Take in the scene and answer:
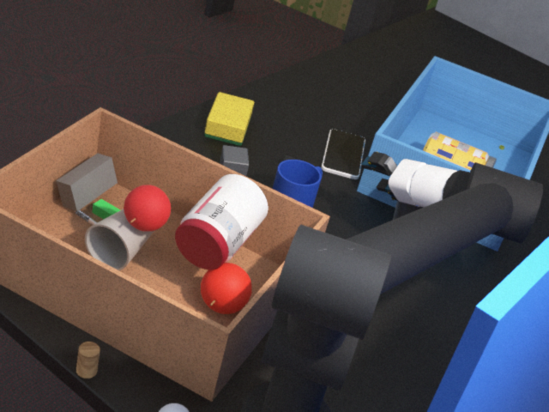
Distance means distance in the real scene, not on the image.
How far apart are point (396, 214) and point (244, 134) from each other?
0.33 metres

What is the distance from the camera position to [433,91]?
6.032ft

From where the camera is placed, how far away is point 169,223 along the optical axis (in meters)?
1.39

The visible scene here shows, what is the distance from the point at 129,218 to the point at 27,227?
152 millimetres

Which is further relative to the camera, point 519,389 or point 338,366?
point 519,389

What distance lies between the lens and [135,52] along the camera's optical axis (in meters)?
3.65

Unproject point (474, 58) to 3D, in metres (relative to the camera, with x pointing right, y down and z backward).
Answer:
(0.474, -0.348, -2.137)

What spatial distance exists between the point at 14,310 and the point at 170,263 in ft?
0.78

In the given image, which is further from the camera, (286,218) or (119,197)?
(119,197)

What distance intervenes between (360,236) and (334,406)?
1.089 ft

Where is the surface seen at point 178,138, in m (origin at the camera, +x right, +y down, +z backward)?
(-0.169, -0.119, -1.595)

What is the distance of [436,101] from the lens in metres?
1.85

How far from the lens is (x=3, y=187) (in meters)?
1.23

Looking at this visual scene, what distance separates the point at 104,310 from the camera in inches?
45.09

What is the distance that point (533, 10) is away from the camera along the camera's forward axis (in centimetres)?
216.9

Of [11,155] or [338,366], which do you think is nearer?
[338,366]

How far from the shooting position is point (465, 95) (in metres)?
1.81
